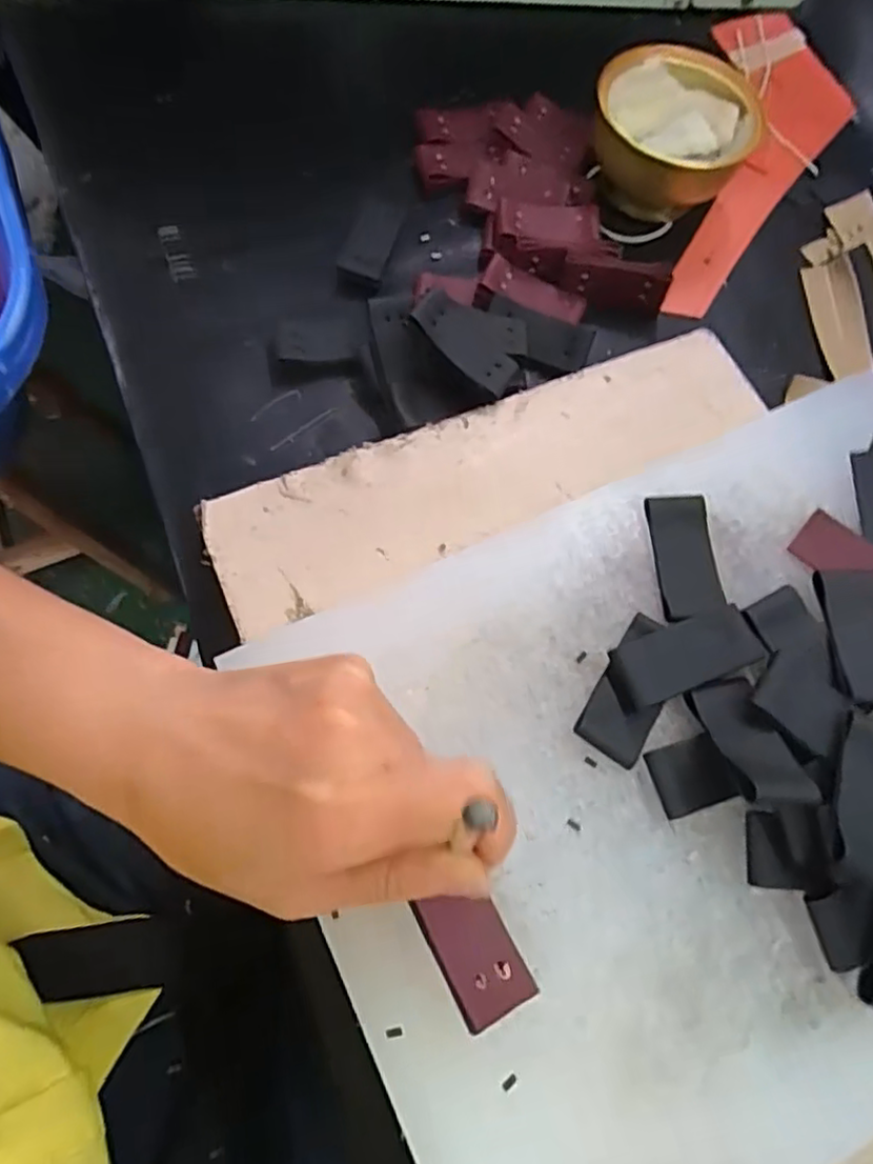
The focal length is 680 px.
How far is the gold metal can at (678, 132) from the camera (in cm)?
42.1
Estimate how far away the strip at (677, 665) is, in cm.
28.3
